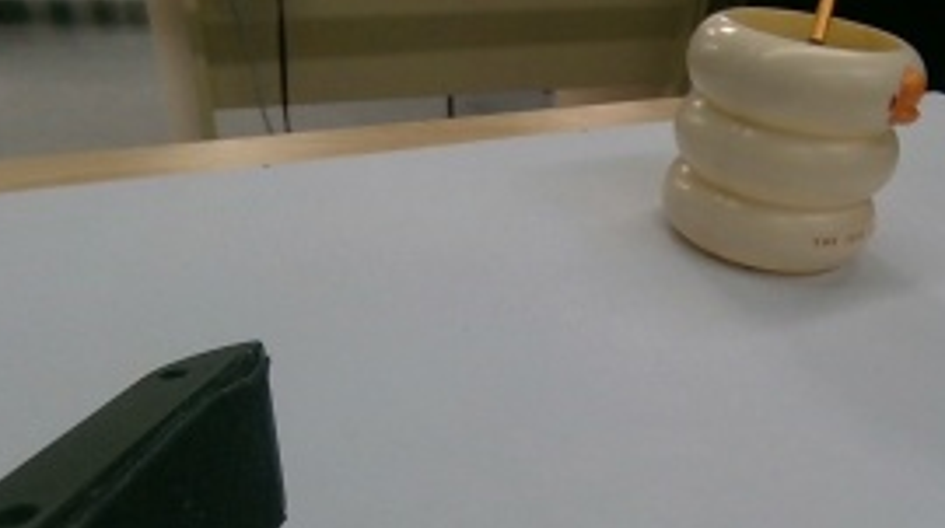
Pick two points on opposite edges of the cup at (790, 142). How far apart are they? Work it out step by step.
Actual size ≈ 9.8 cm
Edge pixels: (676, 121), (896, 162)
Size in pixels = √((896 - 676)² + (162 - 121)²) = 224 px
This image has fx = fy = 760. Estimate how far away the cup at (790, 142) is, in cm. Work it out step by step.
Depth = focal length × actual size / size in pixels = 760 × 9.8 / 224 = 33.3 cm
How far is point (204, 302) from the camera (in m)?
0.28
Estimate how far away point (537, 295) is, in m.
0.32
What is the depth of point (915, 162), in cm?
51.6
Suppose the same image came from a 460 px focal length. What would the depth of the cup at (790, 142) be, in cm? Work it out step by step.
Depth = focal length × actual size / size in pixels = 460 × 9.8 / 224 = 20.1 cm
